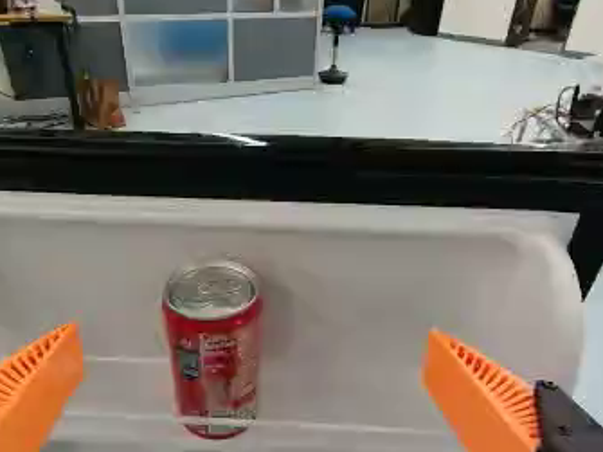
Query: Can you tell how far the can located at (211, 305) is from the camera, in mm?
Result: Estimated at 233 mm.
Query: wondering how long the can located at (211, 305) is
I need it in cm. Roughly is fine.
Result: I'd guess 9 cm.
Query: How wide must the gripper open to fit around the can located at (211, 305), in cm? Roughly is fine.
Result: I'd estimate 5 cm.
